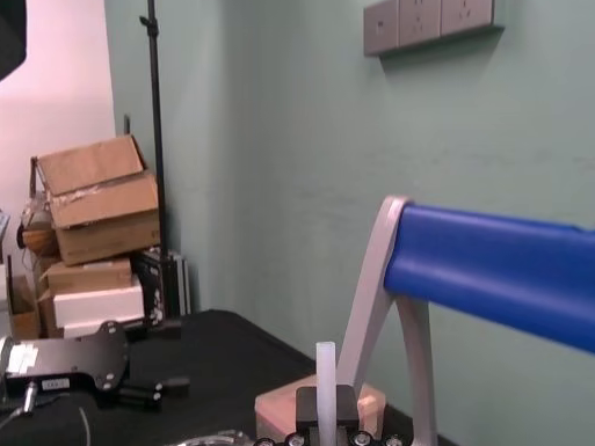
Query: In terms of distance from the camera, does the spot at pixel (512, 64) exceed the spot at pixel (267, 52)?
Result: No
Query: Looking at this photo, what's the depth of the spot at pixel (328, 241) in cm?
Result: Around 106.4 centimeters
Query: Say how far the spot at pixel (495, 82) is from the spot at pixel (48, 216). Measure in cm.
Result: Around 199.9 centimeters
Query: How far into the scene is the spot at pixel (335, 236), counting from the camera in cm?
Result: Around 104.2 centimeters
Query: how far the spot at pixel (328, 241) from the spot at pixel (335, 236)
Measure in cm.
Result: Around 2.9 centimeters
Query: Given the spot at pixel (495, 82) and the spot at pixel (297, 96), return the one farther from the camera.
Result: The spot at pixel (297, 96)
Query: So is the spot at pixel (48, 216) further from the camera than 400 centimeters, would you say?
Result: No
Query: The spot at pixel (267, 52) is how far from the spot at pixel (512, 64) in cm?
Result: Around 69.2 centimeters
